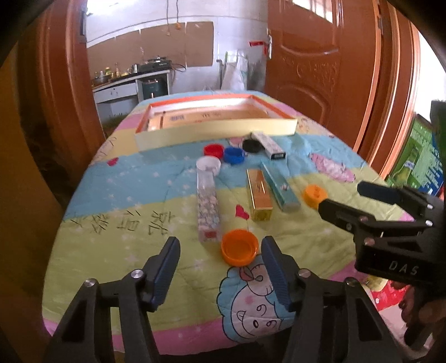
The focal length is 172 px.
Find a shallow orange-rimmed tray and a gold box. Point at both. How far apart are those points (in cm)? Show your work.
Shallow orange-rimmed tray: at (214, 133), depth ≈ 27.0 cm
Gold box: at (259, 194), depth ≈ 16.3 cm
Gap across the image ≈ 11.2 cm
Depth gap = 27.0 − 16.3 = 10.7 cm
Straight-line distance = √(gap across the image² + depth gap²) = √(11.2² + 10.7²) = 15.5 cm
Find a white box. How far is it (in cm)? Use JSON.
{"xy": [269, 145], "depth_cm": 24.8}
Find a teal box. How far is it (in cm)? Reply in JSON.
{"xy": [280, 186], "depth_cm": 18.2}
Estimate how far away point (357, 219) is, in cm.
9.1
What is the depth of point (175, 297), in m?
0.11
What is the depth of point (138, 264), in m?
0.12
